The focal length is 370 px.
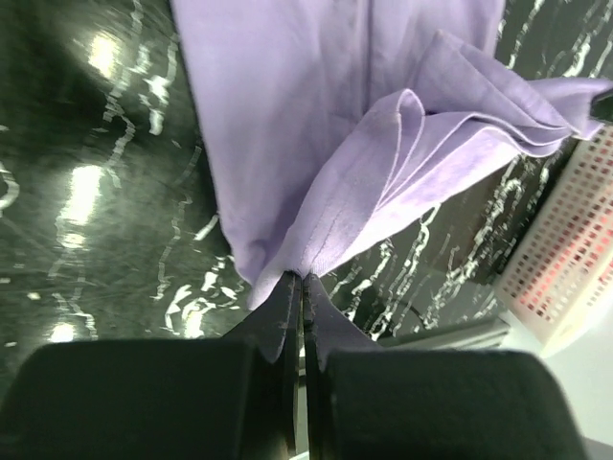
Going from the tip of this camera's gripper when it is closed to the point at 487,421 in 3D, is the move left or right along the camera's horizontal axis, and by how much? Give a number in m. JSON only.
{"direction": "right", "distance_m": 0.016}

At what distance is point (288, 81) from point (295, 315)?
14.2cm

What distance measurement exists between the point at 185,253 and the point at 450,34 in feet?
0.700

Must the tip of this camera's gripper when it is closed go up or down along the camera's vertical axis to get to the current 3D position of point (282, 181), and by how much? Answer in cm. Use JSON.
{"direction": "up", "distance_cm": 5.0}

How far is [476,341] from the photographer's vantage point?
0.647 metres

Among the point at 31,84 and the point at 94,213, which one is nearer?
the point at 31,84

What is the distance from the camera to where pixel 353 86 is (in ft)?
0.704

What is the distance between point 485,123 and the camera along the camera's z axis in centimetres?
21.0

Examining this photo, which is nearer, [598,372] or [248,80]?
[248,80]

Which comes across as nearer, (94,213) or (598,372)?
(94,213)

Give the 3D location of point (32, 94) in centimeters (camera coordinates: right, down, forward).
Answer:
(-10.9, -5.5, 14.6)

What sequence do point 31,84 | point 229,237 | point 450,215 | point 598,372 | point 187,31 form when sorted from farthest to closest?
point 598,372 → point 450,215 → point 229,237 → point 187,31 → point 31,84

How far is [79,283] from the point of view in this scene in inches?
7.63

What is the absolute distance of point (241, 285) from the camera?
0.262 m

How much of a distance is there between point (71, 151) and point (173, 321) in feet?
0.405

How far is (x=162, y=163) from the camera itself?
7.45 inches

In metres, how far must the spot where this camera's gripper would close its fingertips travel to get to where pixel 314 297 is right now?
0.036

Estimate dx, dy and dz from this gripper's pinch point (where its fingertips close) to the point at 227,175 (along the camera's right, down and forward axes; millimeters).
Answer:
(-43, -51, 59)

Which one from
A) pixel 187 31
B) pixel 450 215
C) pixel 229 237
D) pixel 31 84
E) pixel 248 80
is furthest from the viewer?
pixel 450 215

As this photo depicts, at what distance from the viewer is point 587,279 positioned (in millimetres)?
437

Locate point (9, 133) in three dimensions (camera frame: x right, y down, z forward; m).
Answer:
(-0.120, -0.040, 0.148)

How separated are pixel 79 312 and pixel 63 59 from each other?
0.128 metres

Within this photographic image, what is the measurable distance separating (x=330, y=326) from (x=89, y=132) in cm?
14.3

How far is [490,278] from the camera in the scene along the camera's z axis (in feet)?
1.764

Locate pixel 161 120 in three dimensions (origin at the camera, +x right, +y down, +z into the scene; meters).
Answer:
(-0.071, -0.055, 0.179)

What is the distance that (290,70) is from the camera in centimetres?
19.6

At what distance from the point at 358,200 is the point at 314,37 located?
0.096 metres
